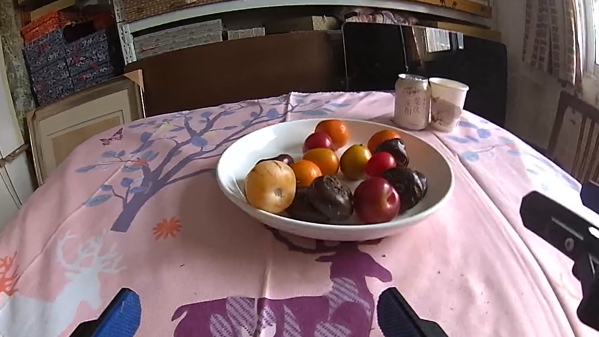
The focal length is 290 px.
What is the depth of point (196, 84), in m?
1.13
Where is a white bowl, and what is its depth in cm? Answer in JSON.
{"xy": [286, 137], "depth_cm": 39.2}
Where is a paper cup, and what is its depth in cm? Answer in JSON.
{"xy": [447, 94], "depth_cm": 37.8}
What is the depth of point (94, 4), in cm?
121.3
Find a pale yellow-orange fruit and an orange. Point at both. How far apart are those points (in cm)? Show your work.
Pale yellow-orange fruit: at (271, 182), depth ≈ 22.6 cm
Orange: at (326, 158), depth ≈ 29.2 cm
Difference across the image ≈ 6.8 cm
Depth difference = 29.2 - 22.6 = 6.6 cm
Distance = √(difference across the image² + depth difference²) = √(6.8² + 6.6²) = 9.5 cm
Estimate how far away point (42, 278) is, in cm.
22.7
